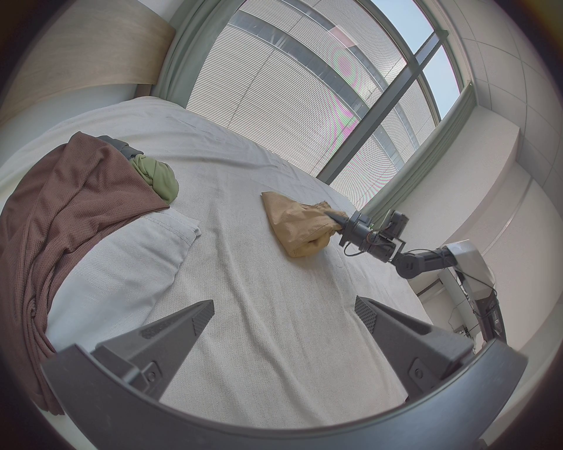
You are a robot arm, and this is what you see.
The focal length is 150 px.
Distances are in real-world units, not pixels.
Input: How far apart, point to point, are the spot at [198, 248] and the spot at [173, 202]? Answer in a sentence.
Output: The straight-line distance between the spot at [198, 248] and the spot at [173, 202] is 4.6 inches.
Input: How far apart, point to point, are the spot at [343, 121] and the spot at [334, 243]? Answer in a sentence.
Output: The straight-line distance between the spot at [343, 121] and the spot at [334, 243] is 47.6 inches.
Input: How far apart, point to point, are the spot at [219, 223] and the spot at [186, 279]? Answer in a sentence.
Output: The straight-line distance between the spot at [219, 223] and the spot at [186, 279] is 5.3 inches.
